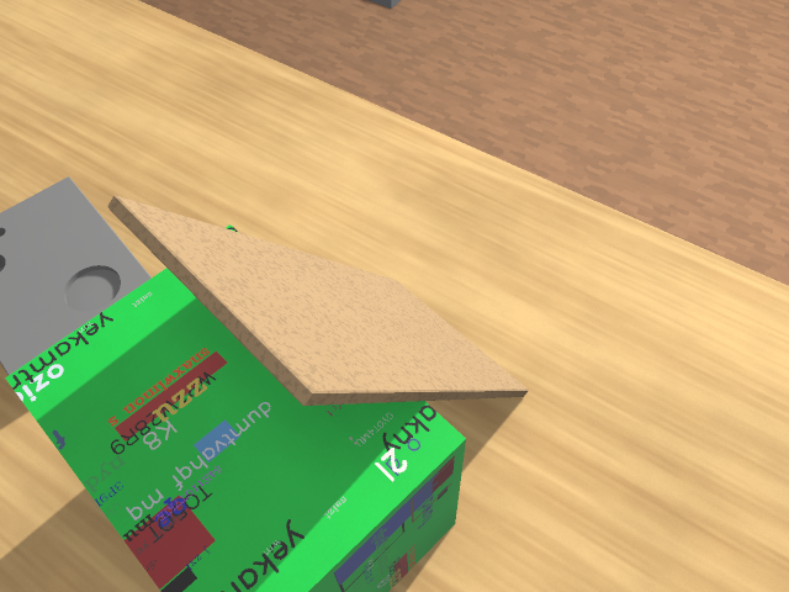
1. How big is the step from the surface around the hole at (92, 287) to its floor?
0.4 cm
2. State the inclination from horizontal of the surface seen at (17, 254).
0°
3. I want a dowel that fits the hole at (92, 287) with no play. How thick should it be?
2.9 cm
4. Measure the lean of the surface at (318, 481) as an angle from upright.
90°
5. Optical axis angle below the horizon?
56°
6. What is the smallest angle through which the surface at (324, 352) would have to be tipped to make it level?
54°
